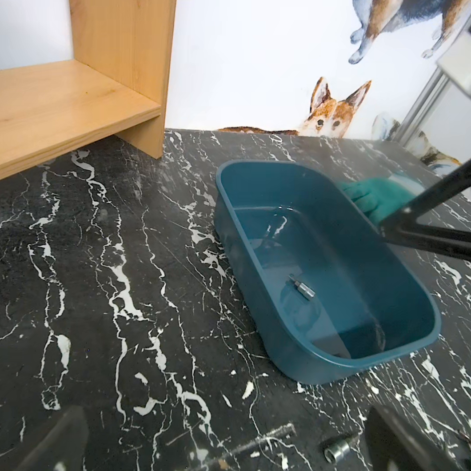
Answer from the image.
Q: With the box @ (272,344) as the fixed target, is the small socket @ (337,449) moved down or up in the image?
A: Up.
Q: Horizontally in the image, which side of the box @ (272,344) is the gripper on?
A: Left.
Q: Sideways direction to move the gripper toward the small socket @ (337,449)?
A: Right.
